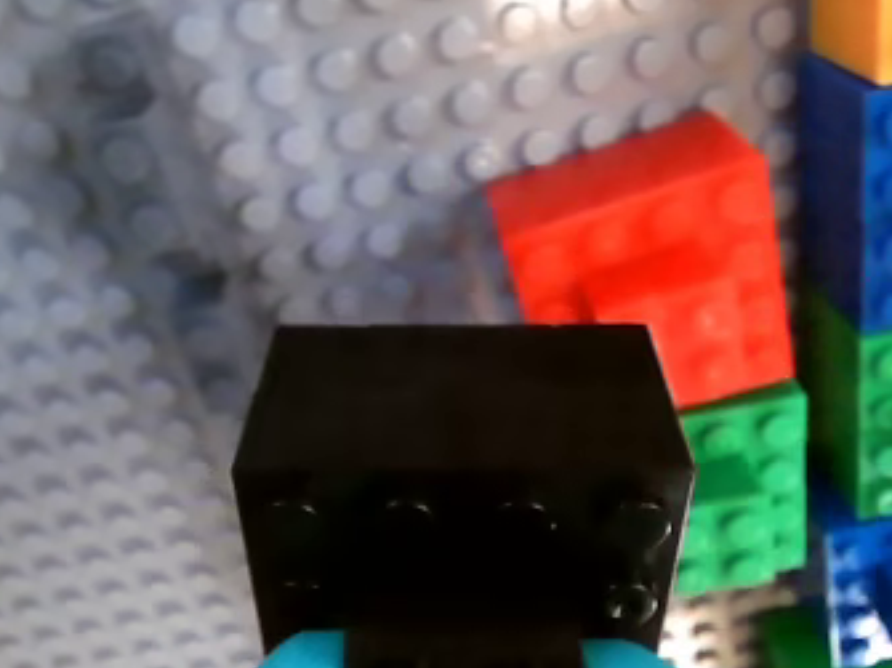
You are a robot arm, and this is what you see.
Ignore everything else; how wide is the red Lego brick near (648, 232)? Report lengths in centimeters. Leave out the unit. 3.0
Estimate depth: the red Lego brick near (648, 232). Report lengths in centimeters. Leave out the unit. 10.5
